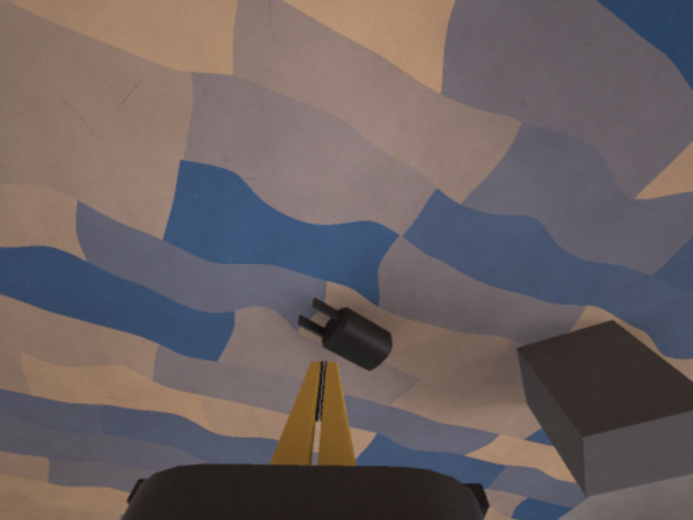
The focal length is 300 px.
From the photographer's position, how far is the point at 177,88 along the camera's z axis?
0.355 feet

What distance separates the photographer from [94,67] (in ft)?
0.343

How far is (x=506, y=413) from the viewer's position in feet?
0.646

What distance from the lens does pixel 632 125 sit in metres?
0.118

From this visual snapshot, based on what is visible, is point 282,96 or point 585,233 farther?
point 585,233

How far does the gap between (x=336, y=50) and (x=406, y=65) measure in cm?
2.5

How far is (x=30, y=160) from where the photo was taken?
11.8 cm

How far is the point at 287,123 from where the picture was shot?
4.50 inches

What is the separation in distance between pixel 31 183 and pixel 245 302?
0.098 m

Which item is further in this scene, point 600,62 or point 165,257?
point 165,257

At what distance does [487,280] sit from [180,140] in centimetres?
15.0

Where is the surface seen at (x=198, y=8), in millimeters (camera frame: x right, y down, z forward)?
(-49, -82, 98)

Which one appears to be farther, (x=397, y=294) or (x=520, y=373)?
(x=520, y=373)

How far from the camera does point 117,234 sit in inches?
5.23

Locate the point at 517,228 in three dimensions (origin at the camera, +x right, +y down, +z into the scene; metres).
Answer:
(0.078, -0.015, 0.137)

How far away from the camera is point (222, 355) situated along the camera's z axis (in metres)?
0.167

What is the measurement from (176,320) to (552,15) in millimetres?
202
